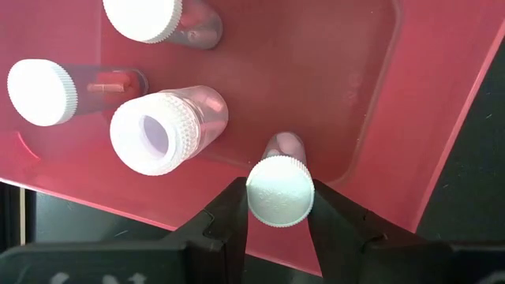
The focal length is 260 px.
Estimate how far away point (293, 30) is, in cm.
14.1
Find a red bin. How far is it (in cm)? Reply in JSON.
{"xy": [346, 94], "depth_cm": 14.6}
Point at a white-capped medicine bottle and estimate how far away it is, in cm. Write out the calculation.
Position in the image: (281, 192)
Opposite edges: (246, 189), (309, 173)
Size in pixels = √((309 - 246)² + (189 - 173)²) = 65 px
True size ≈ 2.4 cm
Depth = focal length × true size / size in pixels = 260 × 2.4 / 65 = 9.6 cm
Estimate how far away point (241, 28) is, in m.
0.145
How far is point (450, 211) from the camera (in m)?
0.157
